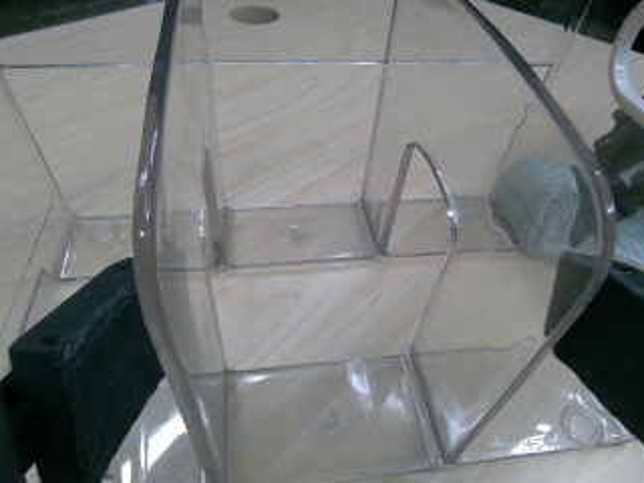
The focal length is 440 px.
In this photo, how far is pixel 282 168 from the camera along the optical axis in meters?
0.275

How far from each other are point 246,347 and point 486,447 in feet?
0.341

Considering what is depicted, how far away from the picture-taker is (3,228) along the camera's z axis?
8.98 inches

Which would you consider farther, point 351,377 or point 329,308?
point 329,308

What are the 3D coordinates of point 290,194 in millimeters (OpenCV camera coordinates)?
(-18, -28, 259)

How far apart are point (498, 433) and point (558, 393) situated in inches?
1.38

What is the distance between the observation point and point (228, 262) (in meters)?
0.221

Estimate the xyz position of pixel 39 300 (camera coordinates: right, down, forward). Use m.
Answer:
(-0.129, 0.027, 0.200)

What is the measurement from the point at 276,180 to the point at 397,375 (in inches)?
5.45

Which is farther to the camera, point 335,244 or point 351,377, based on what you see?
point 335,244

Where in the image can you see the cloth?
(538, 206)

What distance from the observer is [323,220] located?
24.5 centimetres

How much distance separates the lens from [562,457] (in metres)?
0.164

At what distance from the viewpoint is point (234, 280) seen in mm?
213

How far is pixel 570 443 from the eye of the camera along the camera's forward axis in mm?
168

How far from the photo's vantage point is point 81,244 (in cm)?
22.4

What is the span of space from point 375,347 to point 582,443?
88mm
